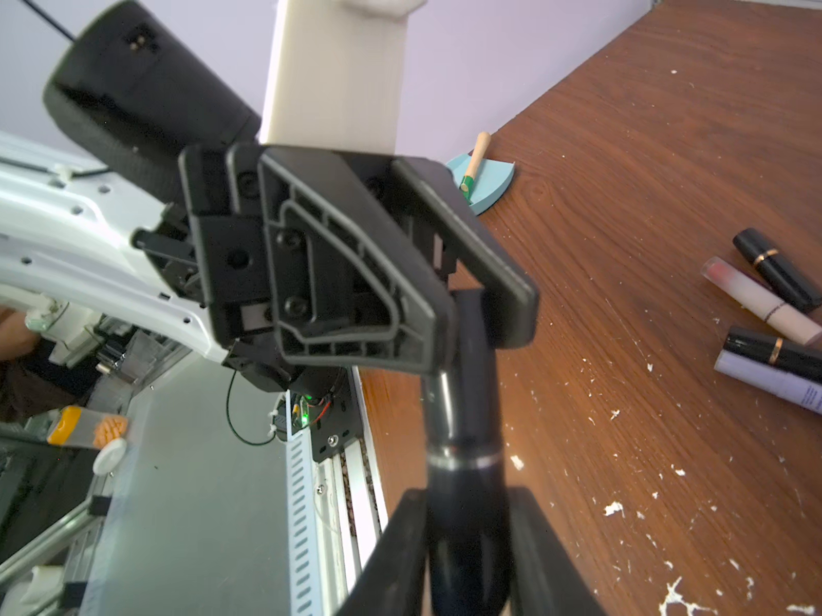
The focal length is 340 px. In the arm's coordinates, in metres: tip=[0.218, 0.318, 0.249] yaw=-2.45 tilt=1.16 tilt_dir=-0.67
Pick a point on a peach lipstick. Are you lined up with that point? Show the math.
Peach lipstick: at (763, 301)
Going straight down, the gripper lands at: (452, 506)
Error right in the picture ≈ 0.179 m
Error up in the picture ≈ 0.160 m
Picture right, in the arm's axes = (cos(yaw), sin(yaw)) = (cos(-2.45), sin(-2.45)) = (-0.770, -0.638)
Picture up, in the arm's axes = (-sin(yaw), cos(yaw)) = (0.638, -0.770)
Move = error right × picture right + error up × picture up = 0.179 × (-0.770, -0.638) + 0.160 × (0.638, -0.770) = (-0.036, -0.237) m
Target = tip + move = (0.218, 0.318) + (-0.036, -0.237) = (0.182, 0.081) m
Distance to move = √((-0.036)² + (-0.237)²) = 0.240 m
Lined up (within 0.02 m)? 0.240 ≥ 0.02, so no
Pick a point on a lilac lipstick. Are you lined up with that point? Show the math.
Lilac lipstick: at (792, 389)
Going straight down, the gripper lands at: (452, 506)
Error right in the picture ≈ 0.167 m
Error up in the picture ≈ 0.092 m
Picture right, in the arm's axes = (cos(yaw), sin(yaw)) = (cos(-2.45), sin(-2.45)) = (-0.770, -0.638)
Picture up, in the arm's axes = (-sin(yaw), cos(yaw)) = (0.638, -0.770)
Move = error right × picture right + error up × picture up = 0.167 × (-0.770, -0.638) + 0.092 × (0.638, -0.770) = (-0.070, -0.177) m
Target = tip + move = (0.218, 0.318) + (-0.070, -0.177) = (0.148, 0.141) m
Distance to move = √((-0.070)² + (-0.177)²) = 0.190 m
Lined up (within 0.02 m)? 0.190 ≥ 0.02, so no
